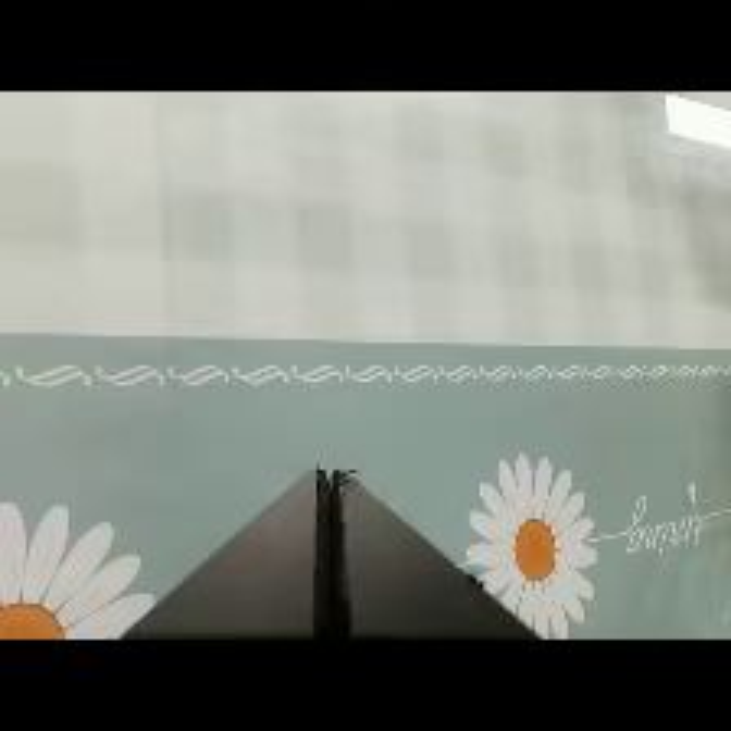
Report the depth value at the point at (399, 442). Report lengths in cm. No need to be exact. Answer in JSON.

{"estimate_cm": 45}

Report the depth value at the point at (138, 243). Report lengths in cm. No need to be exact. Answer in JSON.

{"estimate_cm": 38}

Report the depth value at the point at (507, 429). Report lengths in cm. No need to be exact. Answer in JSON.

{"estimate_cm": 50}

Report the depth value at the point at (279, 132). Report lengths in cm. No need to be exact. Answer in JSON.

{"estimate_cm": 44}

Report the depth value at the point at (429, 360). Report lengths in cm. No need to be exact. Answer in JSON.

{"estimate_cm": 47}

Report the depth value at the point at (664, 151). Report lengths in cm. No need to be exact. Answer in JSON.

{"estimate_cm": 65}

